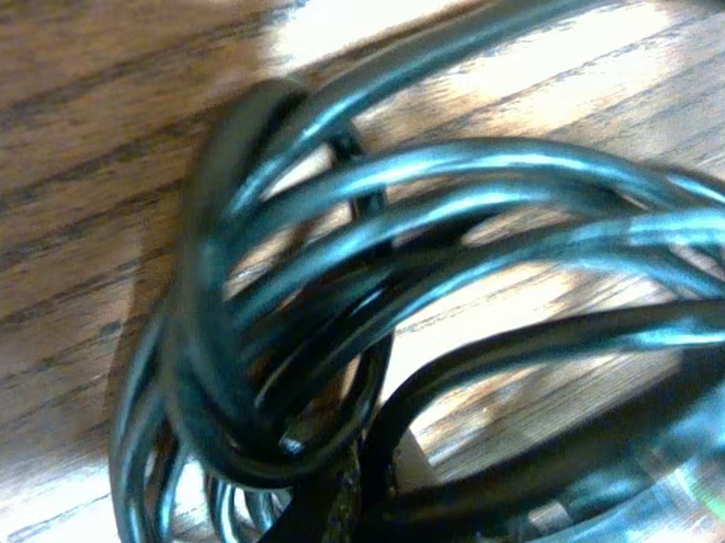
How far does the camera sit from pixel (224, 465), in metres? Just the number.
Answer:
0.071
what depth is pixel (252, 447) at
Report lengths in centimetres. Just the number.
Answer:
7.3
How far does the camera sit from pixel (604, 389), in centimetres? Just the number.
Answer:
13.6
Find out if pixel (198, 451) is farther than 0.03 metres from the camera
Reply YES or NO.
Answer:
YES
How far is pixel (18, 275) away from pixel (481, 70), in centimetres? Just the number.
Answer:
6.4
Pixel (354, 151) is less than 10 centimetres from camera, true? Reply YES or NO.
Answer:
YES
